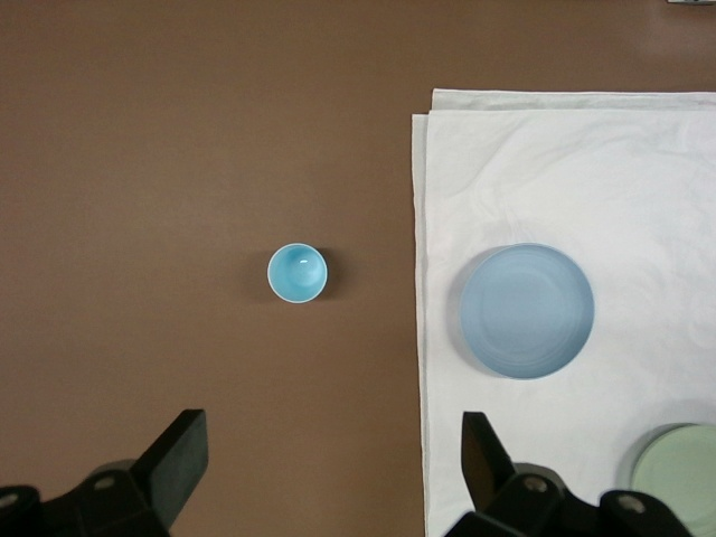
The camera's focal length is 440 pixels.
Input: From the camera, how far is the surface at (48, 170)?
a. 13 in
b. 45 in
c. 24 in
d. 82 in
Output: c
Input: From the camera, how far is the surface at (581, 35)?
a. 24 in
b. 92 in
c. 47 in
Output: a
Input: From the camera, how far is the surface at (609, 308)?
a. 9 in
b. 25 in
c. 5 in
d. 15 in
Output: b
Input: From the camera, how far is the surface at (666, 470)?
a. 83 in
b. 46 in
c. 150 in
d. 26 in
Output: d
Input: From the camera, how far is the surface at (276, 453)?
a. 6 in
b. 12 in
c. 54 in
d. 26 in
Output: d
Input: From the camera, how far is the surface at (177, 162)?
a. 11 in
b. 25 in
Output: b
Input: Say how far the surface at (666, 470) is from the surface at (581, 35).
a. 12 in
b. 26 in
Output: b
